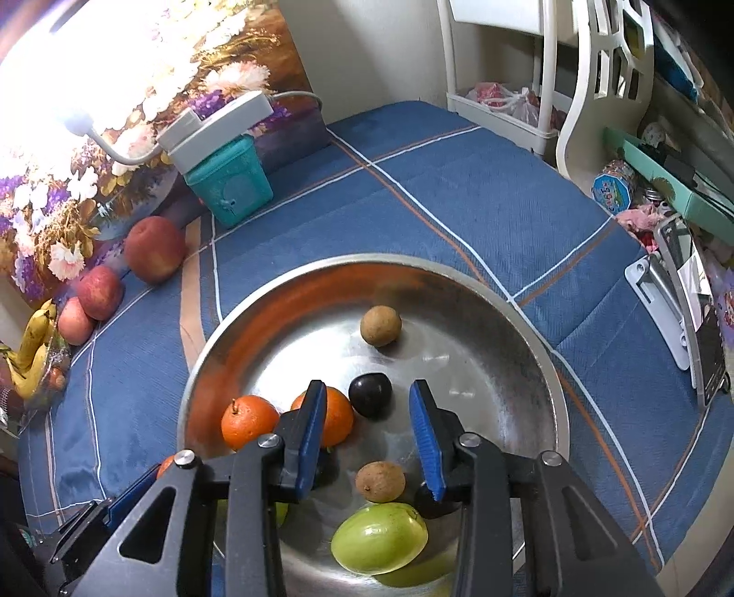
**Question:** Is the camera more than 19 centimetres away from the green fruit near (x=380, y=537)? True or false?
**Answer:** false

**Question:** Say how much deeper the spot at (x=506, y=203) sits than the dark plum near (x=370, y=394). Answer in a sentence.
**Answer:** Behind the dark plum near (x=370, y=394), at a greater camera distance, sits the spot at (x=506, y=203), by 7.9 centimetres.

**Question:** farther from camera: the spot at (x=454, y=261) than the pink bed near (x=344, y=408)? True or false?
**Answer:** I can't answer that: there isn't a pink bed in the photo.

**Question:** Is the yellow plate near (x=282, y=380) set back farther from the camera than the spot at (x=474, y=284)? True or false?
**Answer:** I don't see any yellow plate in this image.

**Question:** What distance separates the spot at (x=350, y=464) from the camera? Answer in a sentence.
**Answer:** The distance between the camera and the spot at (x=350, y=464) comes out to 15.6 centimetres.

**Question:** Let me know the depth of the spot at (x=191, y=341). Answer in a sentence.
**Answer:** In camera coordinates, the spot at (x=191, y=341) has a depth of 21.3 centimetres.

